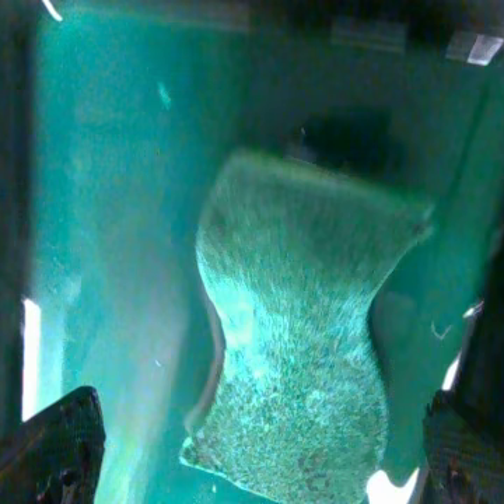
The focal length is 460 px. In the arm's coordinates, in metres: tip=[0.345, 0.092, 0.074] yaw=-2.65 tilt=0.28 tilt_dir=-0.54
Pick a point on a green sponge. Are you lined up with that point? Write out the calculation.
Green sponge: at (308, 233)
Spot straight below the gripper: (284, 325)
Gap right in the picture ≈ 0.006 m
Gap up in the picture ≈ 0.031 m
Picture right, in the arm's axes = (cos(yaw), sin(yaw)) = (cos(-2.65), sin(-2.65)) = (-0.882, -0.472)
Picture up, in the arm's axes = (-sin(yaw), cos(yaw)) = (0.472, -0.882)
Move = gap right * picture right + gap up * picture up = 0.006 * (-0.882, -0.472) + 0.031 * (0.472, -0.882) = (0.009, -0.030) m
Target = tip + move = (0.345, 0.092) + (0.009, -0.030) = (0.354, 0.062) m
Length of the move = sqrt(0.009^2 + (-0.030)^2) = 0.031 m
Lined up (within 0.02 m)? 0.031 >= 0.02, so no
